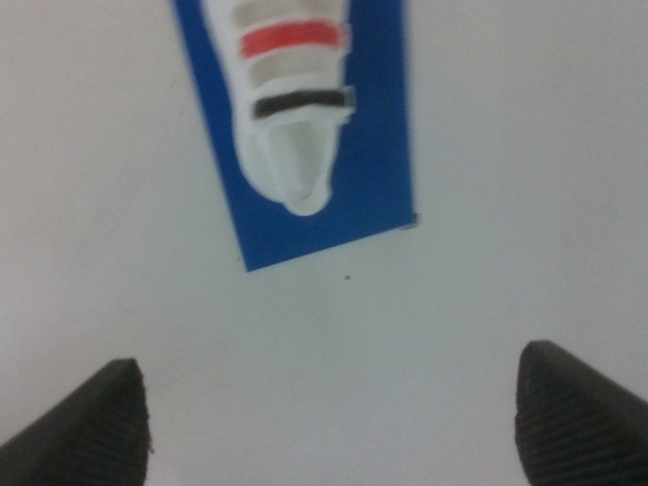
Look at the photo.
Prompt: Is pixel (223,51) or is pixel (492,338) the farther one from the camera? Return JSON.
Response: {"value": "pixel (492,338)"}

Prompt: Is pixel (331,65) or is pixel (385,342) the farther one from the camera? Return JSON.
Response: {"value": "pixel (385,342)"}

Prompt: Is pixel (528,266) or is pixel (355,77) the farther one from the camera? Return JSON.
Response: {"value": "pixel (528,266)"}

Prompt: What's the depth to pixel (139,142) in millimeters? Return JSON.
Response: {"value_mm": 278}

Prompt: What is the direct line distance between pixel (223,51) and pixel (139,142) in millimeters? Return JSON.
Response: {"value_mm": 63}

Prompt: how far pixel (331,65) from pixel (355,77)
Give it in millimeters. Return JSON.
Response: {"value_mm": 48}

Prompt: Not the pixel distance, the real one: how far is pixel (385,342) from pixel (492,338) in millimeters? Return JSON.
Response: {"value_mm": 85}

